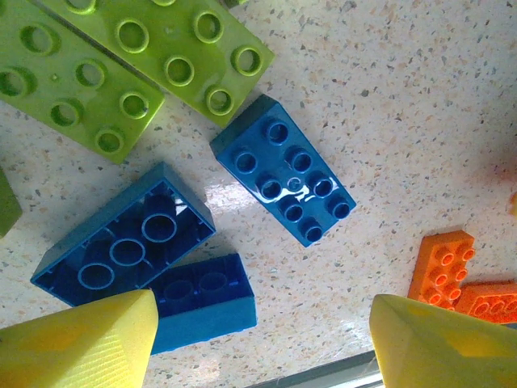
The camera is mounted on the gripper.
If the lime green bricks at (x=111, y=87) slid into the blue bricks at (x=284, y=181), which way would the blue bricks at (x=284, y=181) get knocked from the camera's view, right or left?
right
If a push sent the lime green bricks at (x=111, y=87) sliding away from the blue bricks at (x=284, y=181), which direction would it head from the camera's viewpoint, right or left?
left
